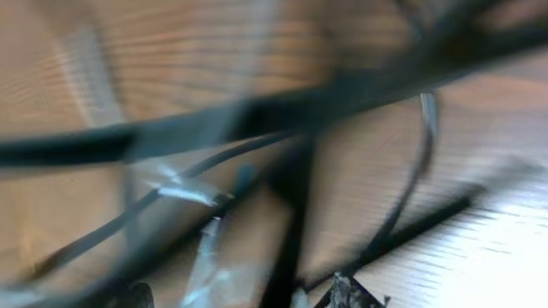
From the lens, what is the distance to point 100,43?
424 millimetres

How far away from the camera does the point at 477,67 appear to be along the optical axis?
19.5 cm

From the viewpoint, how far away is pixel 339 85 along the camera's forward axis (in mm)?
244

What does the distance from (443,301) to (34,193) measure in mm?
680

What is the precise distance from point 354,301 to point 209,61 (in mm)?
257

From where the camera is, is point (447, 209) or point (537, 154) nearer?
point (537, 154)

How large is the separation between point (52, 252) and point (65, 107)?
29.8 cm

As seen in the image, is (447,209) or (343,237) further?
(343,237)

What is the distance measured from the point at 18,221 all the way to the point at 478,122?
0.823 m

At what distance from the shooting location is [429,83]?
0.691ft

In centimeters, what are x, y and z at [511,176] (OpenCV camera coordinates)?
(10.6, 1.1, 19.4)

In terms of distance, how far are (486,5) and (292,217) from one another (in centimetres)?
17.4

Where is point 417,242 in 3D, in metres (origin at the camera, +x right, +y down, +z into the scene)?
(0.077, 0.048, 0.228)

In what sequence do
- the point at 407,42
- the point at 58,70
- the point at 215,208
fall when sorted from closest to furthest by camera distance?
1. the point at 407,42
2. the point at 215,208
3. the point at 58,70

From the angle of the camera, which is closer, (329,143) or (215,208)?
(329,143)

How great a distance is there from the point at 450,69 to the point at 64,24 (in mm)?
447

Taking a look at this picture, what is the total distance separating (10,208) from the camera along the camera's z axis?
2.433 feet

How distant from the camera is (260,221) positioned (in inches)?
12.83

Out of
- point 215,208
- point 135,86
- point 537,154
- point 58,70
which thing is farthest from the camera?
point 58,70

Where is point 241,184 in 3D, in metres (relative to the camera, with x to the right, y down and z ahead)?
(-0.027, 0.025, 0.338)

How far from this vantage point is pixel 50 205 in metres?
0.631

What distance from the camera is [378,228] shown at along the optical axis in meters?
0.243

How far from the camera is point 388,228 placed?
23.8 cm
